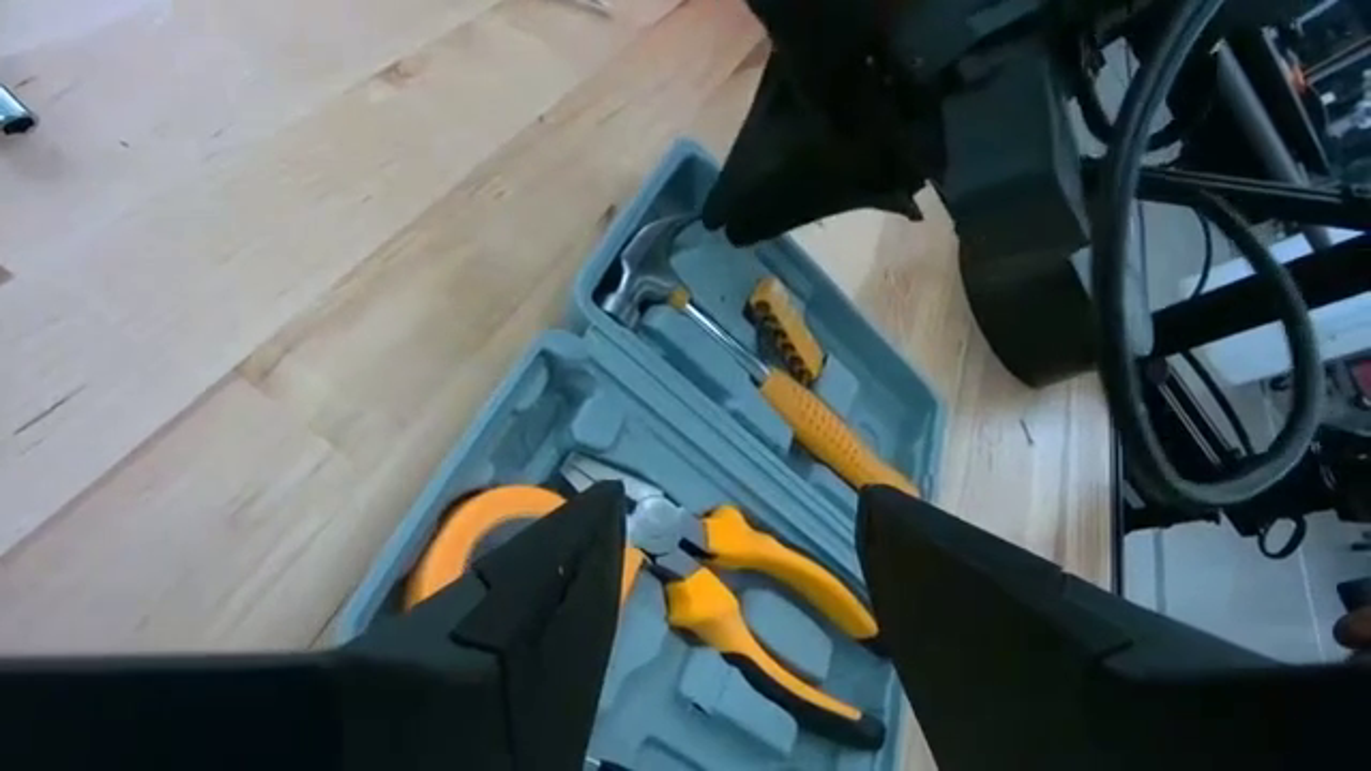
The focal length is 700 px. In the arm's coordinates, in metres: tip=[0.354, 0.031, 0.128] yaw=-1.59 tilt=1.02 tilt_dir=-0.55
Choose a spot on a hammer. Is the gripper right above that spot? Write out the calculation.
Hammer: at (639, 285)
Where the gripper would land: (438, 621)
Error right in the picture ≈ 0.050 m
Error up in the picture ≈ 0.128 m
Picture right, in the arm's axes = (cos(yaw), sin(yaw)) = (cos(-1.59), sin(-1.59)) = (-0.019, -1.000)
Picture up, in the arm's axes = (-sin(yaw), cos(yaw)) = (1.000, -0.019)
Move = error right × picture right + error up × picture up = 0.050 × (-0.019, -1.000) + 0.128 × (1.000, -0.019) = (0.127, -0.052) m
Goal = tip + move = (0.354, 0.031) + (0.127, -0.052) = (0.481, -0.021) m
Length of the move = √(0.127² + (-0.052)²) = 0.137 m
Lined up (within 0.02 m)? 0.137 ≥ 0.02, so no
